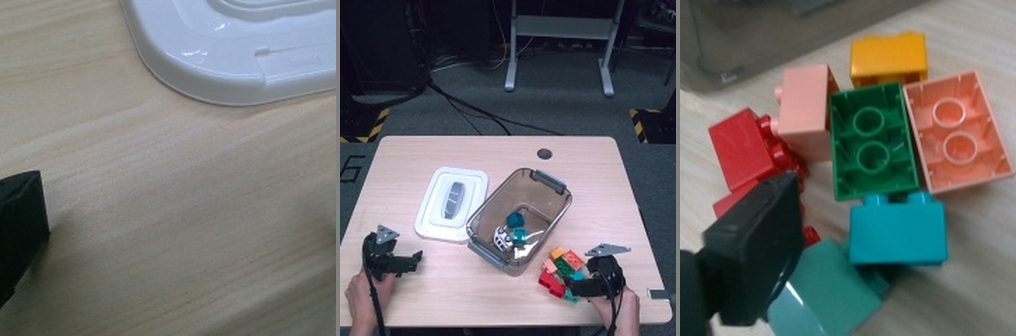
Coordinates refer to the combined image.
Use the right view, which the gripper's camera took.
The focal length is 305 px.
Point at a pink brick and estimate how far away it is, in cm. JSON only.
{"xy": [804, 105], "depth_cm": 12.3}
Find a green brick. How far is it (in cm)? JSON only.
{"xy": [872, 140], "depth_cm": 12.5}
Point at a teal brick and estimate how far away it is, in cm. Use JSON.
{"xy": [896, 231], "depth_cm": 9.9}
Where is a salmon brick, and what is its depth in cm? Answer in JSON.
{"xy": [956, 132], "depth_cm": 12.3}
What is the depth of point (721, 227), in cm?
6.4
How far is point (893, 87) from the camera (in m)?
0.129
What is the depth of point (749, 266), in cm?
6.3
